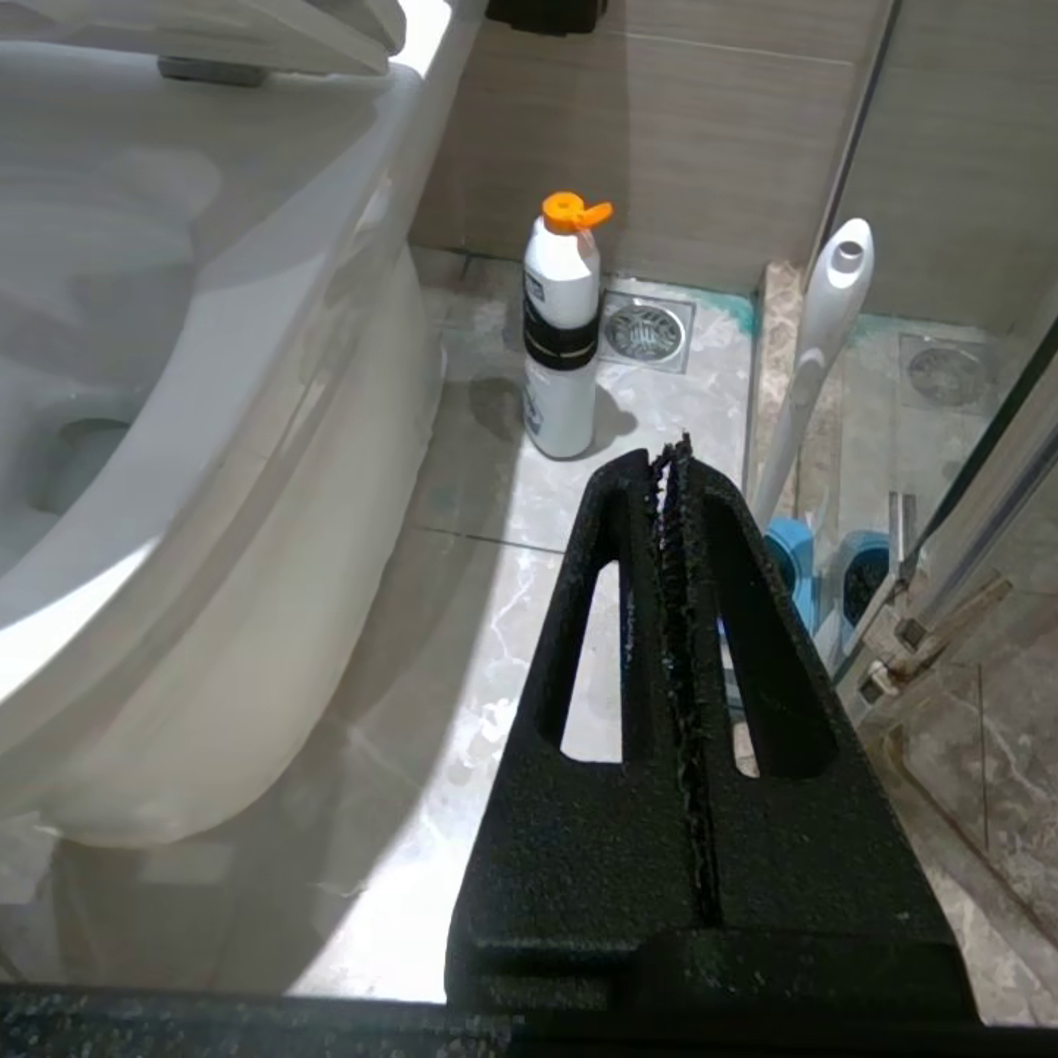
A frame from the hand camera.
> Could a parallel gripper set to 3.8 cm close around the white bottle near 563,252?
no
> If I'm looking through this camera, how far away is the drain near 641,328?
Roughly 101.3 cm.
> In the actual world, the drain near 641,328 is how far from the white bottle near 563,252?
Close to 30.1 cm.
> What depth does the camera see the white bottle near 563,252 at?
Depth: 72.4 cm.
